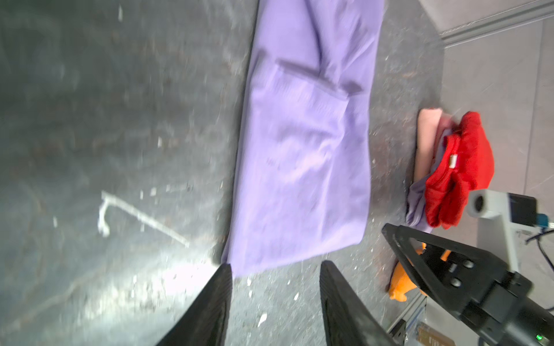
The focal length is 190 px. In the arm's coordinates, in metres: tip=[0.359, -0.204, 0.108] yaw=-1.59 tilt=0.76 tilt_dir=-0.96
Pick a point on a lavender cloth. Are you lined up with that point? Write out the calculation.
Lavender cloth: at (303, 178)
Where the gripper would land if lowered straight down: (207, 224)
Offset right in the image ≈ 0.103 m
Offset up in the image ≈ 0.031 m
Image right, in the arm's axes = (cos(yaw), sin(yaw)) = (cos(-1.59), sin(-1.59)) = (-0.019, -1.000)
Image up, in the arm's axes = (-sin(yaw), cos(yaw)) = (1.000, -0.019)
Move = offset right * image right + offset up * image up = 0.103 * (-0.019, -1.000) + 0.031 * (1.000, -0.019) = (0.029, -0.104) m
Goal = tip + move = (0.359, -0.204) + (0.029, -0.104) = (0.388, -0.308) m
Distance to move = sqrt(0.029^2 + (-0.104)^2) = 0.108 m
Lined up (within 0.02 m)? 0.108 >= 0.02, so no
